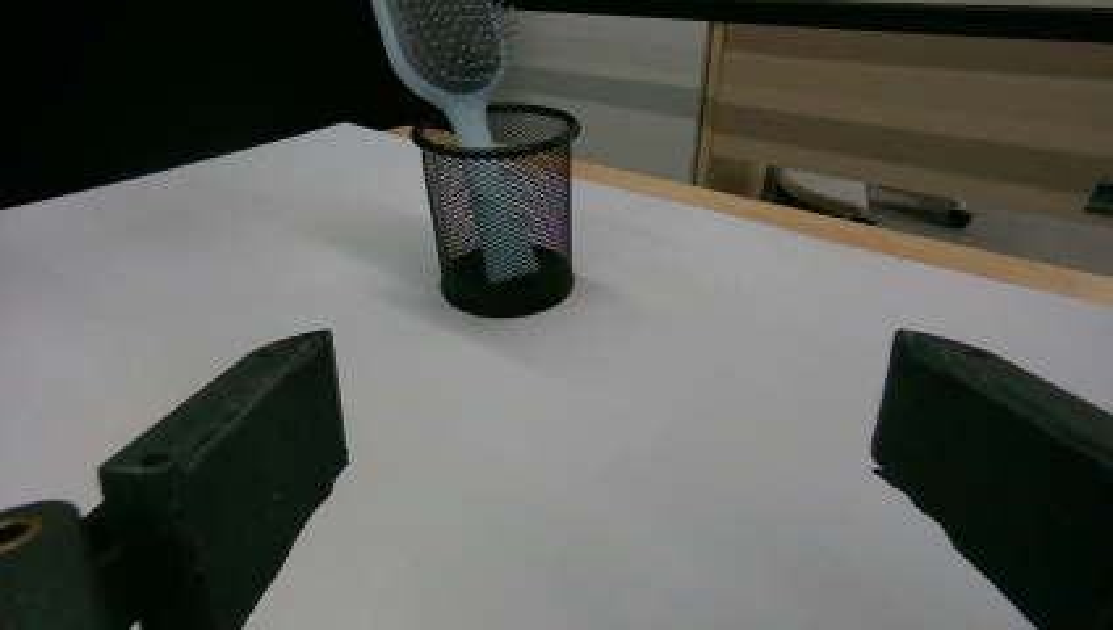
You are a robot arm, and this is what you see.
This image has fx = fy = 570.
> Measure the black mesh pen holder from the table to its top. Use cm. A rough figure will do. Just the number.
10
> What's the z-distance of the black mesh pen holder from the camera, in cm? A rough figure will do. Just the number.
29
